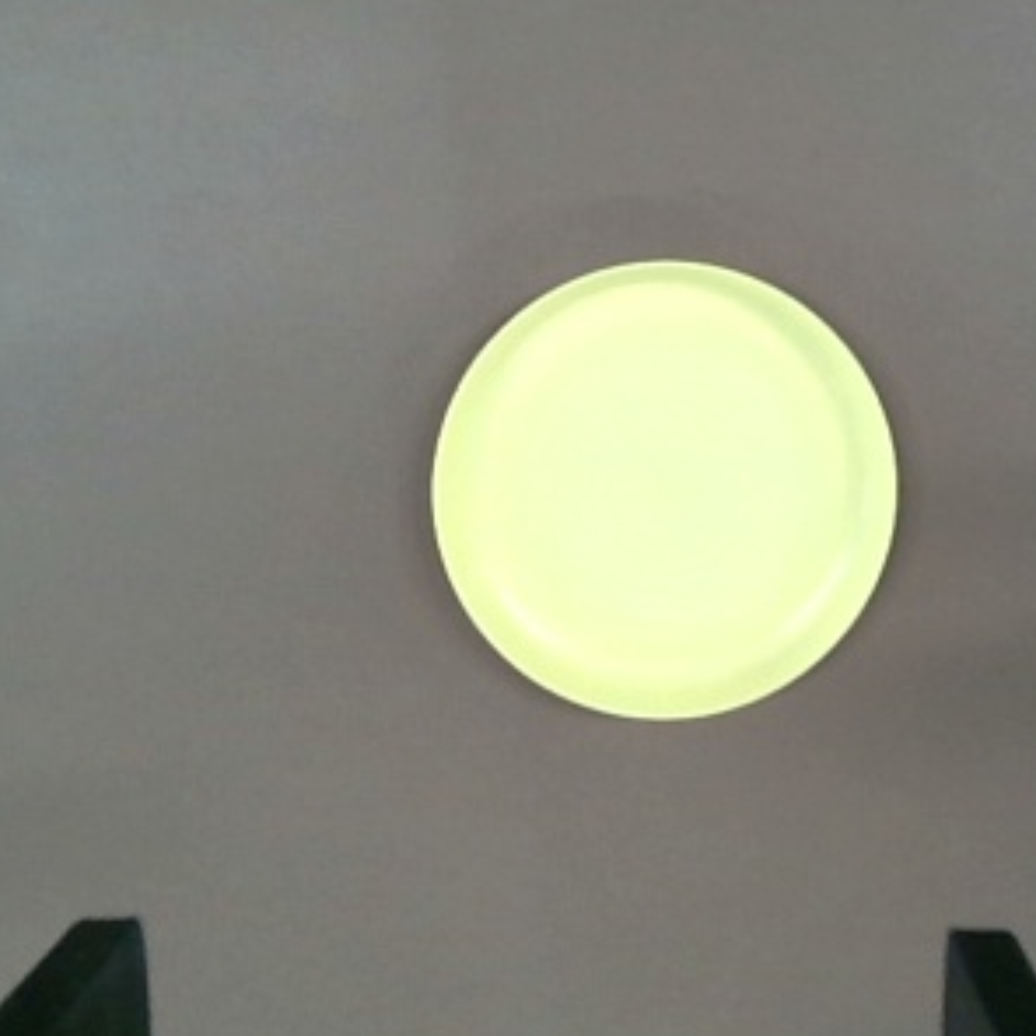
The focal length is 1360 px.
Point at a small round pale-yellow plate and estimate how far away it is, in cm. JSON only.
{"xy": [666, 484], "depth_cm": 54.8}
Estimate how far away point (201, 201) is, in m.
0.535
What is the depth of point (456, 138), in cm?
53.4
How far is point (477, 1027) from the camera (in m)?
0.583
